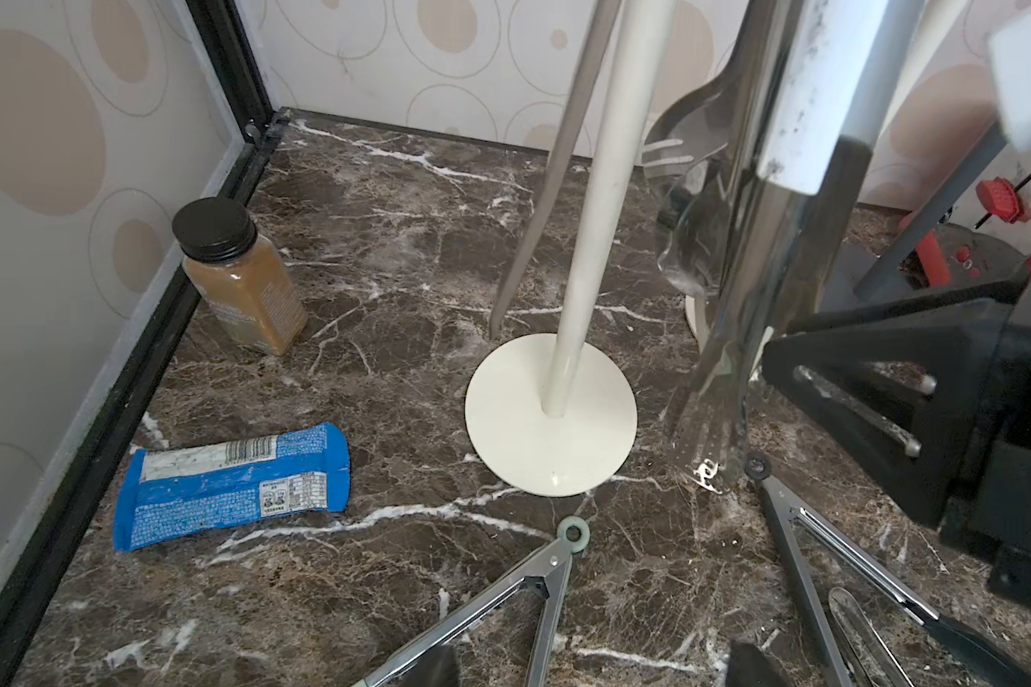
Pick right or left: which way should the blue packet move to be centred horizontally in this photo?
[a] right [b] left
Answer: a
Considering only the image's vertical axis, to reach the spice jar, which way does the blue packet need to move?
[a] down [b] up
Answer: b
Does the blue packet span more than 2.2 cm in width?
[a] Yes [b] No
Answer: a
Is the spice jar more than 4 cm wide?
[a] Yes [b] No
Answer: a
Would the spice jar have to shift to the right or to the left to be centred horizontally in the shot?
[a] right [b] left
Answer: a
